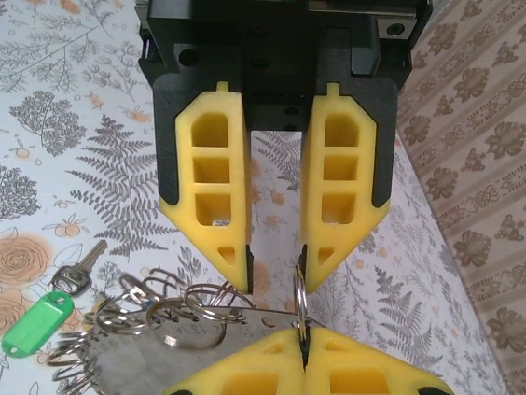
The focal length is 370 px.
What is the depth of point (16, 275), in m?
0.26
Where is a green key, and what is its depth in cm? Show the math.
Position in the image: (45, 317)
Endpoints: (25, 313), (49, 336)
Span in pixels = sqrt((49 - 25)^2 + (336 - 313)^2) = 33 px
Physical span: about 2.2 cm
Distance = focal length * physical span / span in pixels = 370 * 2.2 / 33 = 24.7 cm
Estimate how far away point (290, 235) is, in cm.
43.4
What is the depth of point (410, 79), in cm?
81.7
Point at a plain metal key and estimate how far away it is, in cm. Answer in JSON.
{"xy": [71, 279], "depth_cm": 27.7}
